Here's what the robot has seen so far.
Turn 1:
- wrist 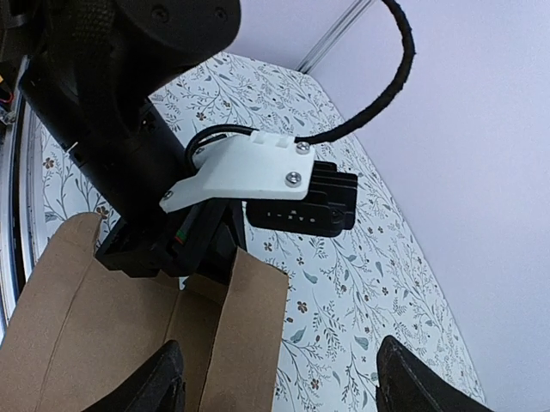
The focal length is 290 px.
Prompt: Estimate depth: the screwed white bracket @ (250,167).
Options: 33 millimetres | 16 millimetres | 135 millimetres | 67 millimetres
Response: 135 millimetres

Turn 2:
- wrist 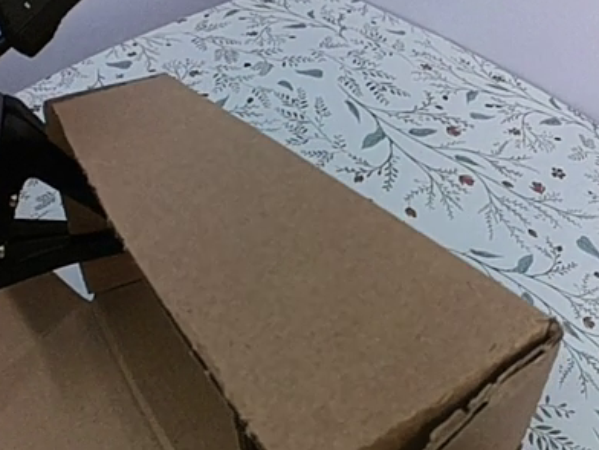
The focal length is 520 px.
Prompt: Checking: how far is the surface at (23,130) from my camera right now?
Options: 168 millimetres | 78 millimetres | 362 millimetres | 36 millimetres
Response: 168 millimetres

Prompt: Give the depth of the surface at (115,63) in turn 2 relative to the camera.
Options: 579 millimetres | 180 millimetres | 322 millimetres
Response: 579 millimetres

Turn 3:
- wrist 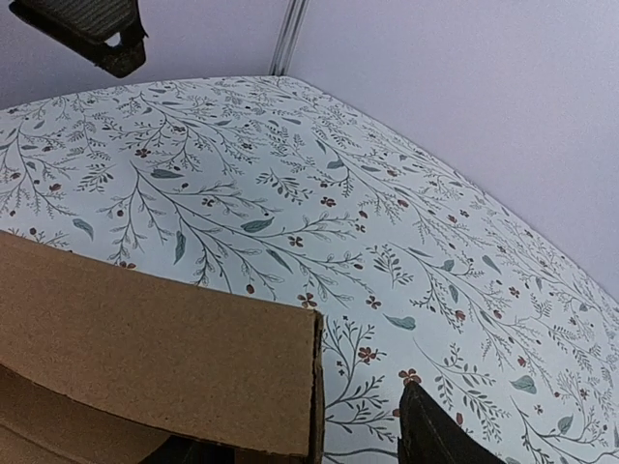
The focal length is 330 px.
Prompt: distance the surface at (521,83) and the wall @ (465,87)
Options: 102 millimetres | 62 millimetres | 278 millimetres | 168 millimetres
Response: 102 millimetres

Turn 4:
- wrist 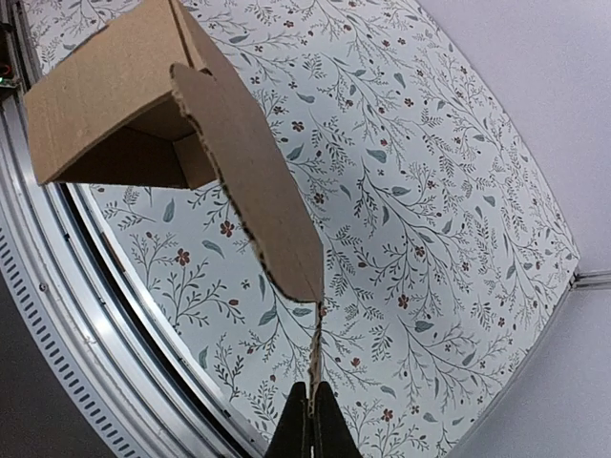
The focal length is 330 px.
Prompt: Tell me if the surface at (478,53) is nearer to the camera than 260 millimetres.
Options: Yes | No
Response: No

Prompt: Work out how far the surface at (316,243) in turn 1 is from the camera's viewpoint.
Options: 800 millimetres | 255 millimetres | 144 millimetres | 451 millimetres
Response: 451 millimetres

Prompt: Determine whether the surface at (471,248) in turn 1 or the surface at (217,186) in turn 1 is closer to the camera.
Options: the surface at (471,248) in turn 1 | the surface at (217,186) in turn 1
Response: the surface at (217,186) in turn 1

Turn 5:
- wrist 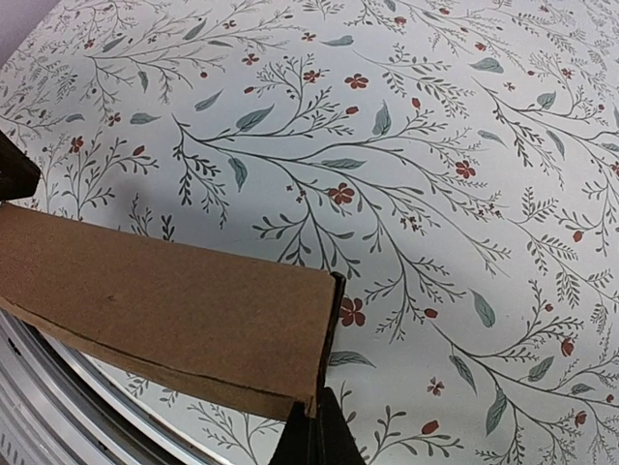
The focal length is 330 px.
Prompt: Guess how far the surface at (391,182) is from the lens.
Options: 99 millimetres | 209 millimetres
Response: 209 millimetres

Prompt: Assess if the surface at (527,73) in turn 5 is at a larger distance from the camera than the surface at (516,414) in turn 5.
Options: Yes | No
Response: Yes

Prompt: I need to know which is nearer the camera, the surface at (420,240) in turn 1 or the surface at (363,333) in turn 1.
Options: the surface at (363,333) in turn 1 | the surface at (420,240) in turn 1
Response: the surface at (363,333) in turn 1

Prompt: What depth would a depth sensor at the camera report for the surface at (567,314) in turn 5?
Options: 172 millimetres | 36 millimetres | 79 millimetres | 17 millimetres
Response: 172 millimetres

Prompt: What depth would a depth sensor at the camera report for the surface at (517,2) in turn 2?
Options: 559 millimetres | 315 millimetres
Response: 559 millimetres

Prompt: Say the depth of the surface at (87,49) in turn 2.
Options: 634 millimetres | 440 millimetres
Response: 634 millimetres

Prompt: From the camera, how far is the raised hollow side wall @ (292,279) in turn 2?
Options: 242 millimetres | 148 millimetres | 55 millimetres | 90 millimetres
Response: 90 millimetres

